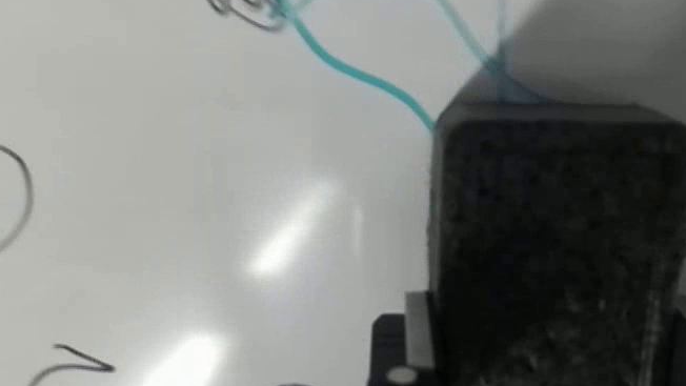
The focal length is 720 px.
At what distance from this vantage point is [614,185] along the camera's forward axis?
0.430 ft

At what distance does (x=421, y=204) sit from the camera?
161mm

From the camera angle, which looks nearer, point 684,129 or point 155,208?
point 684,129

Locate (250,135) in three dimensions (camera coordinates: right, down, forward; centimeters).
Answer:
(-2.0, -1.3, 16.4)

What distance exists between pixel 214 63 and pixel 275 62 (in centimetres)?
1.4

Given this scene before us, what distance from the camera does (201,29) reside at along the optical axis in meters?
0.16

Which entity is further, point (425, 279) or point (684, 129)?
point (425, 279)

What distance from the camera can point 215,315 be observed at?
17.4 cm

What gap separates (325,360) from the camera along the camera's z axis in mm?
172

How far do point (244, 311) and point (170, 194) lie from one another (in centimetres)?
3.2

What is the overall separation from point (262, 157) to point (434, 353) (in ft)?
0.20

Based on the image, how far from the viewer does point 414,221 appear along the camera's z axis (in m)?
0.16

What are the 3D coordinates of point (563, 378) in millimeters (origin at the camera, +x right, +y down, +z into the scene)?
(45, 37, 140)

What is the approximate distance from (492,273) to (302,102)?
5.7 cm

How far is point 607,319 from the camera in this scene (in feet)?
0.45

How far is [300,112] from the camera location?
161 millimetres

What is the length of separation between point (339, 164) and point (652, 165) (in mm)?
66

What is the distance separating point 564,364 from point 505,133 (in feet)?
0.16

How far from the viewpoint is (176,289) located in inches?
6.87

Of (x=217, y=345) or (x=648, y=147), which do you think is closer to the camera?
(x=648, y=147)

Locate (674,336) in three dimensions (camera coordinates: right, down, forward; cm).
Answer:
(6.7, 2.9, 14.0)
